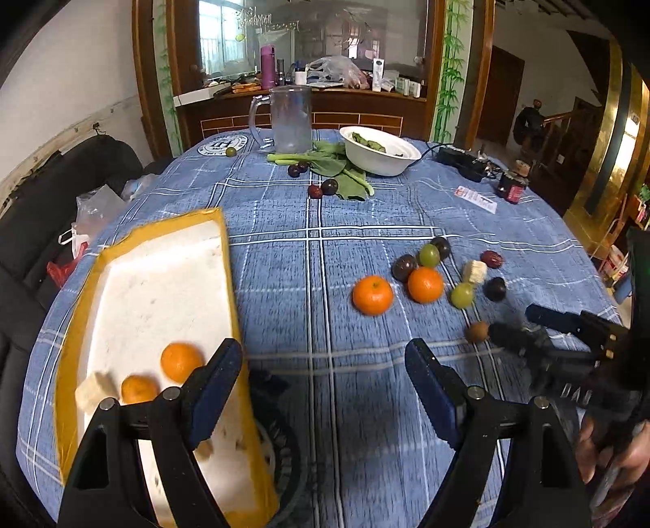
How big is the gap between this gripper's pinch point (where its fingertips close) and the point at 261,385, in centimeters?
8.1

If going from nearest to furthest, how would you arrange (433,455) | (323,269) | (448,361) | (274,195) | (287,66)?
(433,455), (448,361), (323,269), (274,195), (287,66)

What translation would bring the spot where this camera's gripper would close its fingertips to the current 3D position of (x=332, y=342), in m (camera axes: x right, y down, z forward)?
(0.008, 0.022, 0.070)

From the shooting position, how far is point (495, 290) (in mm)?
222

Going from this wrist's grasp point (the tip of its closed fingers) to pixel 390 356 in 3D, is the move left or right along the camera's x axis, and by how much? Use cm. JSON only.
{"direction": "right", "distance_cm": 5.5}

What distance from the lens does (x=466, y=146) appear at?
3.303 ft

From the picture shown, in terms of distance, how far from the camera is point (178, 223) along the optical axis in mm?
250

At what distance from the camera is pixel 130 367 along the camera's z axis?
167 mm

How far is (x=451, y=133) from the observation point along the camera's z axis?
41.92 inches

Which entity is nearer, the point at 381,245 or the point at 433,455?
the point at 433,455

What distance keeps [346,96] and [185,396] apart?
1.129 metres

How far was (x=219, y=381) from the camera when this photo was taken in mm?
84

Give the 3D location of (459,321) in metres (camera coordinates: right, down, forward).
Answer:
(0.132, 0.046, 0.214)

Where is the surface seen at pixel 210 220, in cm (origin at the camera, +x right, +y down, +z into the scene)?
(-12.9, -6.1, 26.0)

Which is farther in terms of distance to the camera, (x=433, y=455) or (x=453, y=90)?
(x=453, y=90)

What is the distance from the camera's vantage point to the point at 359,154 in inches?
14.56

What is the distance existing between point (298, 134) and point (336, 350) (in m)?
0.400

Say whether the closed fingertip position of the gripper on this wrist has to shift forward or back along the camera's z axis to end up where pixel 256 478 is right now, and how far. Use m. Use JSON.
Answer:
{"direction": "back", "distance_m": 0.038}

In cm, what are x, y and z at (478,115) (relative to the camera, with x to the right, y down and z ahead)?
(75.2, -76.8, 85.3)

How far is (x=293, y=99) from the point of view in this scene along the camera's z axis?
1.198 ft

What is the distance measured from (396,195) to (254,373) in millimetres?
312

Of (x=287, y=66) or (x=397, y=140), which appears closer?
(x=397, y=140)

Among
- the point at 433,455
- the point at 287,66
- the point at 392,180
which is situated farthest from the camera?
the point at 287,66

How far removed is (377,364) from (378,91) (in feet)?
3.580

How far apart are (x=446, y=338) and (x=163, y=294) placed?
11.19 inches

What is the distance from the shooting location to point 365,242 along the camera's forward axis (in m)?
0.285

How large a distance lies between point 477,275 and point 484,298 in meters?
0.029
